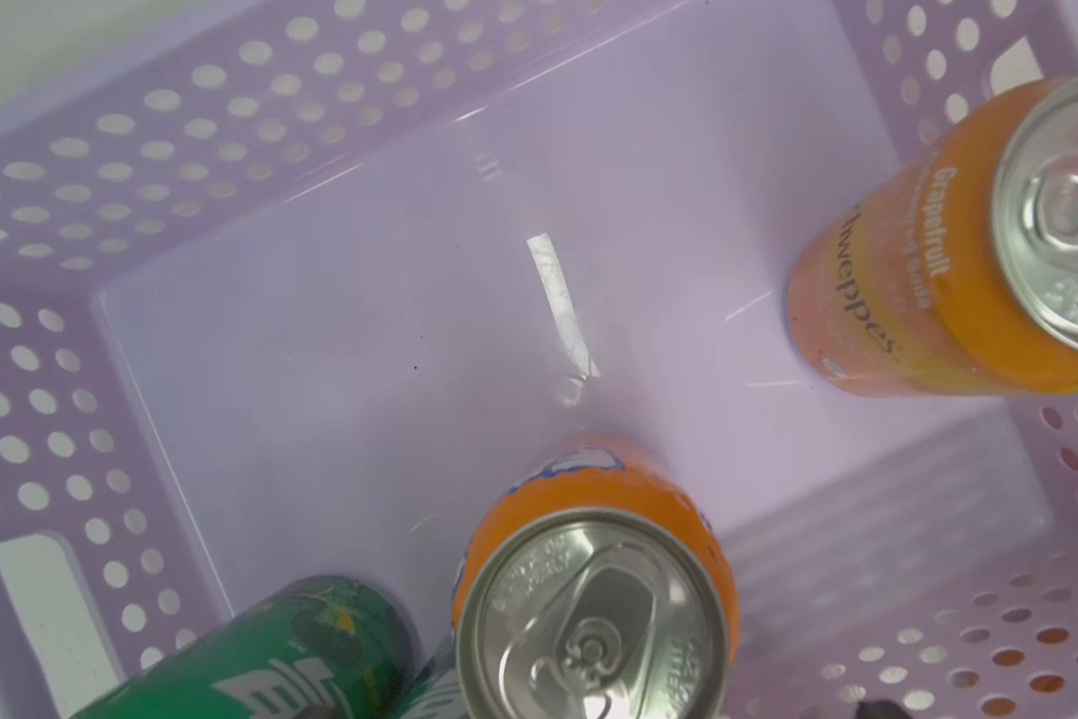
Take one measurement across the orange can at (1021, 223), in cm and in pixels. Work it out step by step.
True size ≈ 6.3 cm
Edge pixels: (1004, 93), (1045, 393)
Size in pixels = √((1045 - 1004)² + (393 - 93)²) = 303 px
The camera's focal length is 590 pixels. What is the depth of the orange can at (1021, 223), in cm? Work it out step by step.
Depth = focal length · true size / size in pixels = 590 · 6.3 / 303 = 12.3 cm
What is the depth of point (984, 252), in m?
0.124
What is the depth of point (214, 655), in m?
0.155
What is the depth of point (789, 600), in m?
0.230
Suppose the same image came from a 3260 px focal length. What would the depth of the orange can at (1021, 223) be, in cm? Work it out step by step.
Depth = focal length · true size / size in pixels = 3260 · 6.3 / 303 = 67.8 cm
